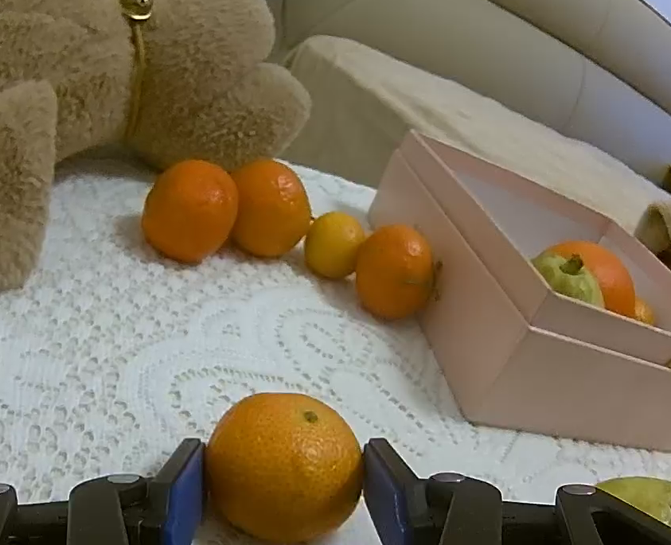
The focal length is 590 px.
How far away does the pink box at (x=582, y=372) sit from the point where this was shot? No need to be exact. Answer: 24cm.
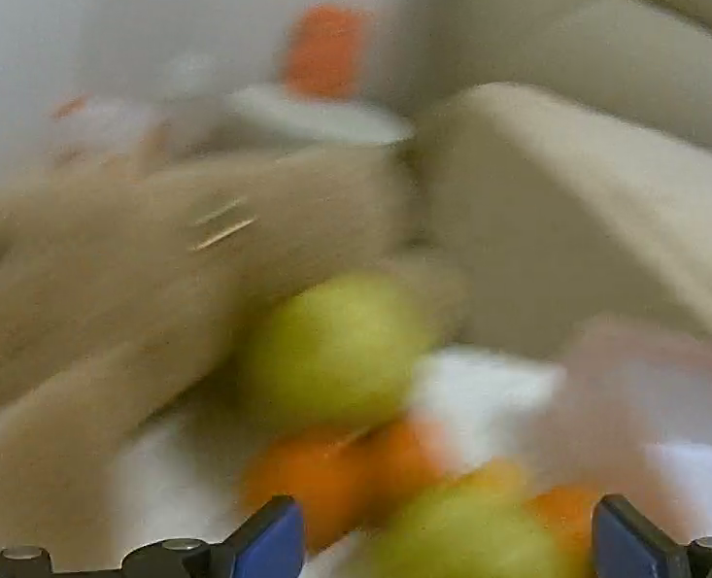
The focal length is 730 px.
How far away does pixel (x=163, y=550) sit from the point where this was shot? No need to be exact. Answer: 10cm.
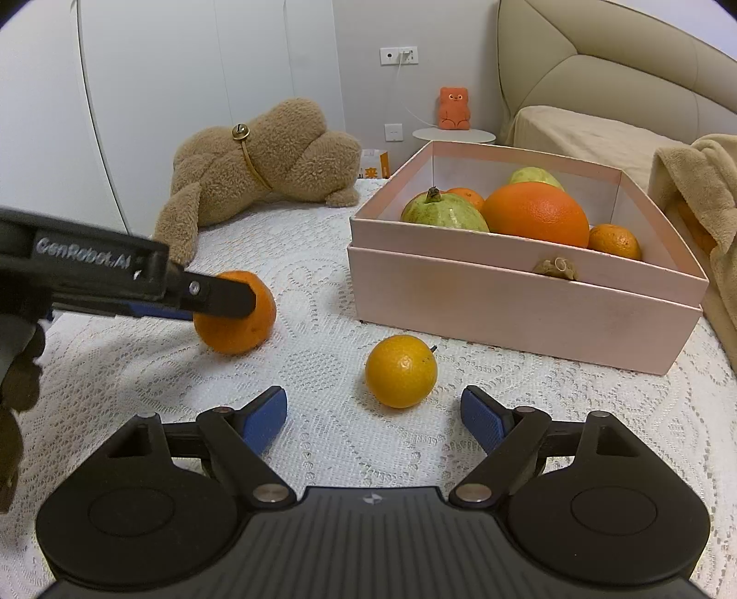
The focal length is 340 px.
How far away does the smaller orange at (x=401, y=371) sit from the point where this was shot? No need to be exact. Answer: 14cm.
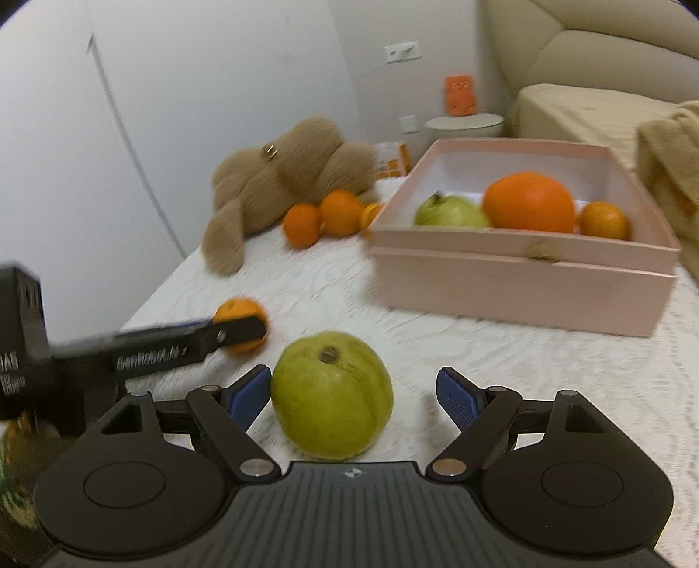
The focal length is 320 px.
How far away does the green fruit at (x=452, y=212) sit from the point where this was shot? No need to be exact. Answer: 19cm.
